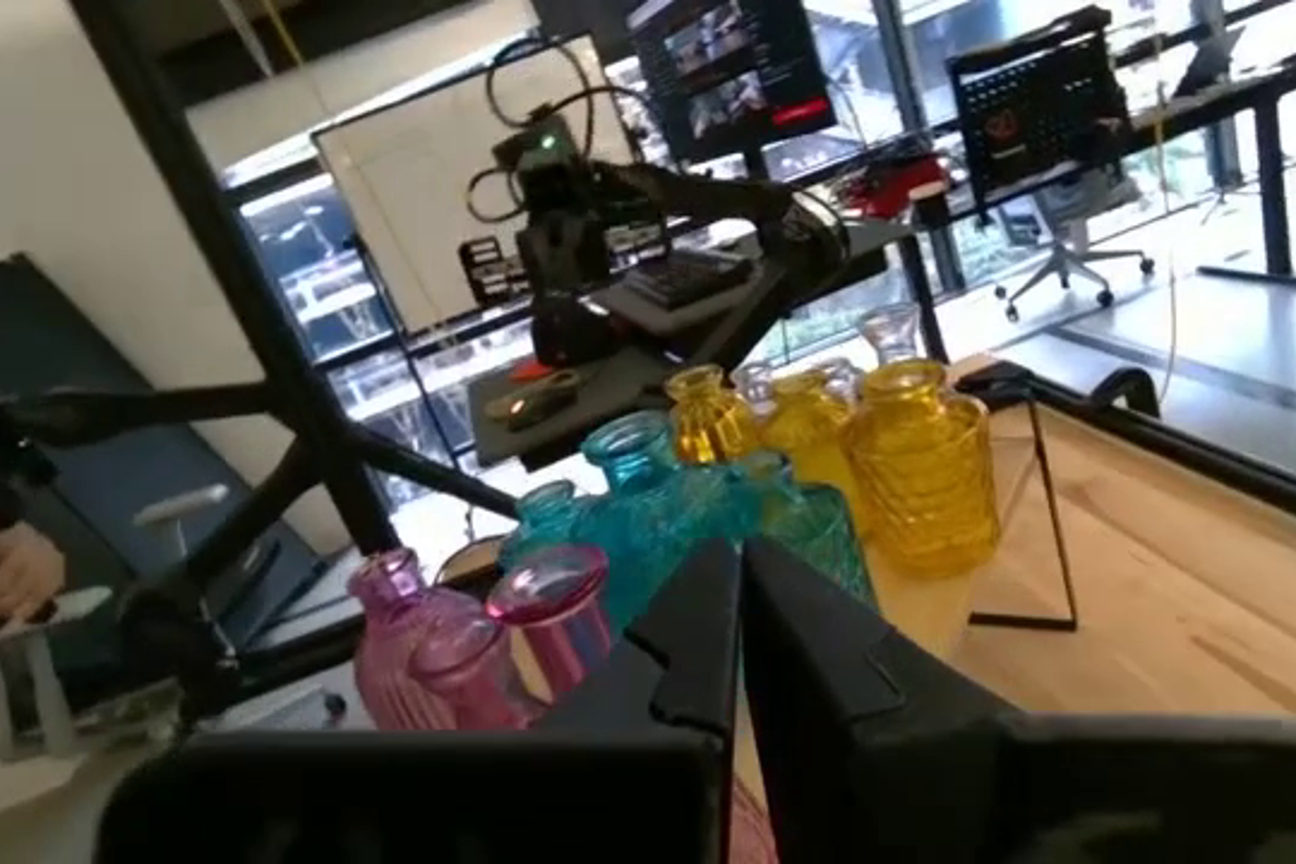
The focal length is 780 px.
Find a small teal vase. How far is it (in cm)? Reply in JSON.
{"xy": [805, 514], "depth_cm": 32.8}
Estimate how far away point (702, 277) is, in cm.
136.4
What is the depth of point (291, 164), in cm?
330.4
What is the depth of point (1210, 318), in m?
2.912
